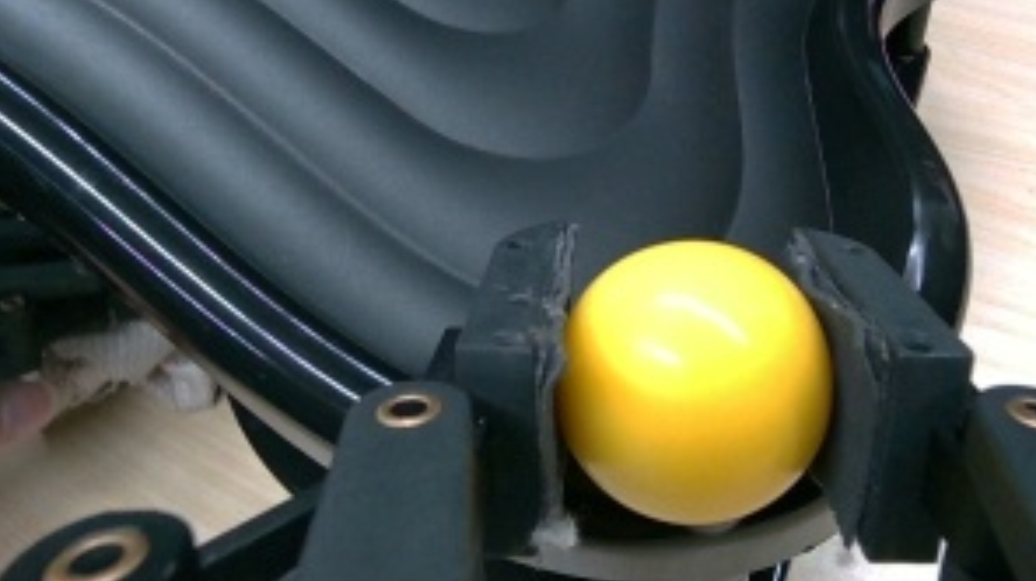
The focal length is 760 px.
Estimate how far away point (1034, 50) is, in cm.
33.2
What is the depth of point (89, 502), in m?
0.233
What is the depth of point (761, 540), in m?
0.095
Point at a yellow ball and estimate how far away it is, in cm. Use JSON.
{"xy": [698, 383], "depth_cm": 7.8}
